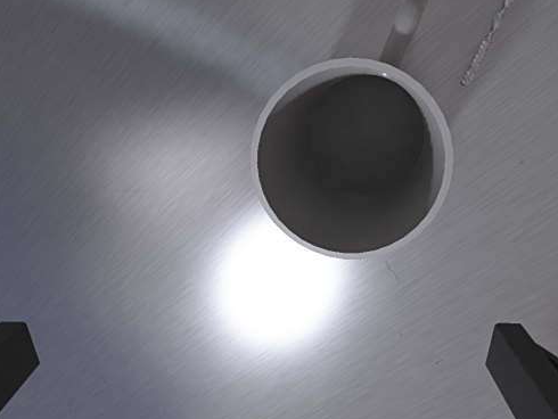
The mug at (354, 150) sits 272 millimetres from the camera.
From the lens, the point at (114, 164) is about 327 millimetres away.
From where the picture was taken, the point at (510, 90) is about 241 millimetres away.
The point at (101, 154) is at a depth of 328 millimetres.
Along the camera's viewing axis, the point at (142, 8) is 287 millimetres out.
